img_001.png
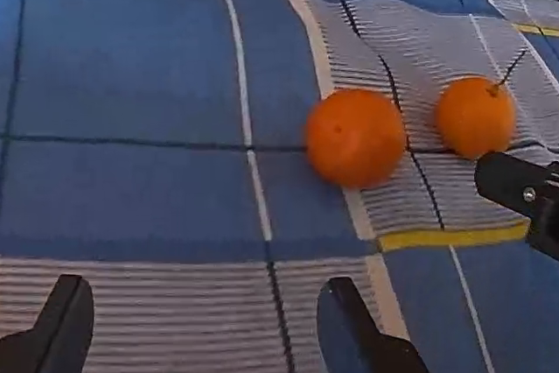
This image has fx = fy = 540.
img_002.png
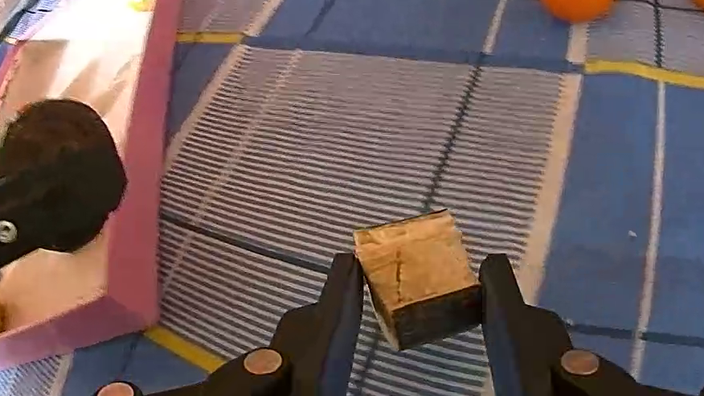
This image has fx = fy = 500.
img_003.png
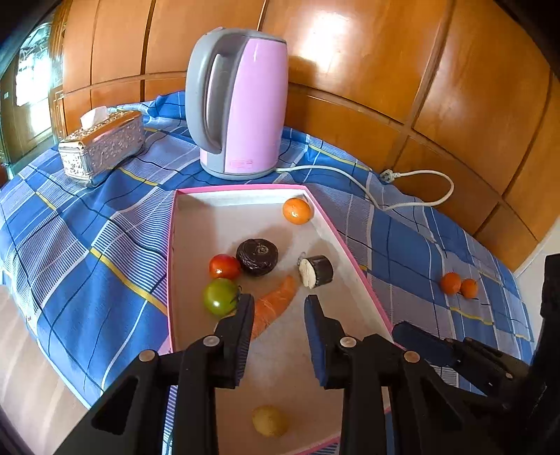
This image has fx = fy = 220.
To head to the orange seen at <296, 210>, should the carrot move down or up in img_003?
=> up
